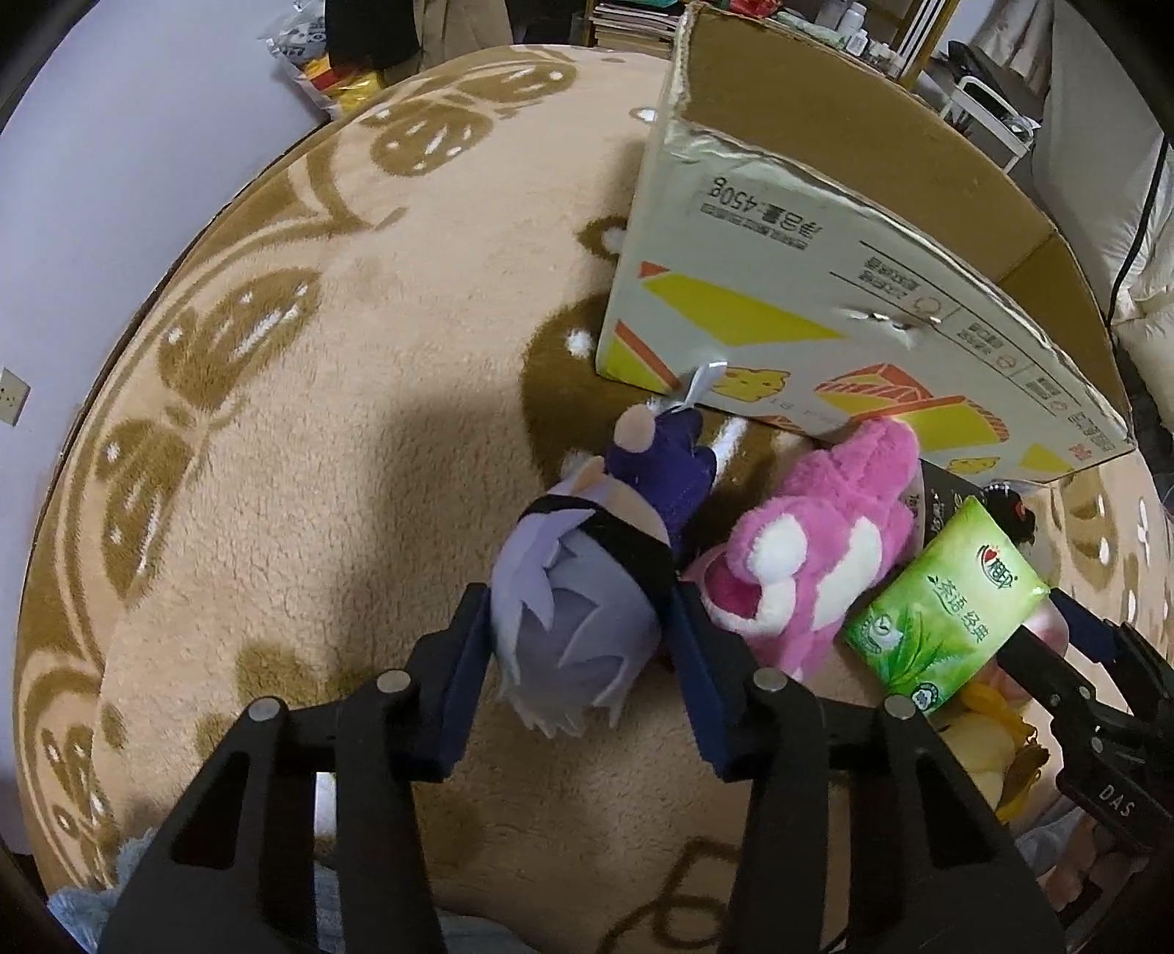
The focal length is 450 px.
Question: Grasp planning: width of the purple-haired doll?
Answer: 43 millimeters

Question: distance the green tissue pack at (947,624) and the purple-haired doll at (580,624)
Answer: 134 millimeters

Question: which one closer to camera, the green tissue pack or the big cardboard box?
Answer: The big cardboard box

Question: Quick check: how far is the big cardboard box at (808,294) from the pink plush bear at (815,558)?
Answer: 71 millimeters

